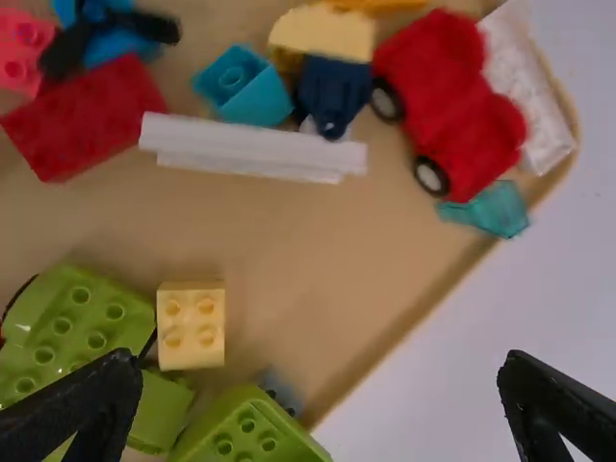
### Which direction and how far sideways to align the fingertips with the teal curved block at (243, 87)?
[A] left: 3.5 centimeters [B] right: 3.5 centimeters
A

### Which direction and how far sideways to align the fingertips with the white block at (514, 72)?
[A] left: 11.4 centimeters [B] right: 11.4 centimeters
B

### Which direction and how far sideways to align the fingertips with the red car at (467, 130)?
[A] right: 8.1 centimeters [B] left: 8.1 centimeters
A

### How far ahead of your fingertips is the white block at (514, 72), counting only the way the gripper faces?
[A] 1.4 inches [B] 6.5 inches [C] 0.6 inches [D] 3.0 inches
B

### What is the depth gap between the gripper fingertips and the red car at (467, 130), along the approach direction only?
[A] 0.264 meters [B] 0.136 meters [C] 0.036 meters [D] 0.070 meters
B

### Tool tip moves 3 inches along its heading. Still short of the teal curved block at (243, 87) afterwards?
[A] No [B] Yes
B

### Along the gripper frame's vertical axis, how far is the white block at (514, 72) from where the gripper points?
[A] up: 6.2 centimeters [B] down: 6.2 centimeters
A

